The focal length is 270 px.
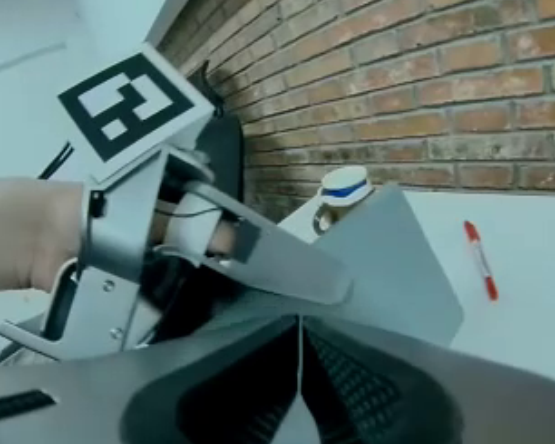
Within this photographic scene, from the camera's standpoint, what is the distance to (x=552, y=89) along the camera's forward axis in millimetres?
279

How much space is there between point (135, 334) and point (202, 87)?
2.972ft

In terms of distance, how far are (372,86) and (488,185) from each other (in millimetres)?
327

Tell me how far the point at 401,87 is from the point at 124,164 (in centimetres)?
55.5

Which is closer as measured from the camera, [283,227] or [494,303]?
[494,303]

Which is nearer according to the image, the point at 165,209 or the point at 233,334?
the point at 233,334

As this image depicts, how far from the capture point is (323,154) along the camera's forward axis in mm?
766

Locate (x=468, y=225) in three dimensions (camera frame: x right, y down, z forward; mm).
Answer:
(257, 11, 321)

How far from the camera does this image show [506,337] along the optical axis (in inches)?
7.52

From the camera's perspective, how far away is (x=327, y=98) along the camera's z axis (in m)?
0.65

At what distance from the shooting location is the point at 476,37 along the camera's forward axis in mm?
326

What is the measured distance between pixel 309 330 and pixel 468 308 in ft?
0.74

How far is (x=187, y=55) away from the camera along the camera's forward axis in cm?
104.9

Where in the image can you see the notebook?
[399,245]

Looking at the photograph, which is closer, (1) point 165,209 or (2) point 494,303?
(1) point 165,209

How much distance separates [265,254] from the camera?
138 mm

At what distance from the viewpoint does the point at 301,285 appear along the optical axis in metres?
0.14

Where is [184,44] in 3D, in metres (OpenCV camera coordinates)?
(-0.427, -0.762, 1.027)
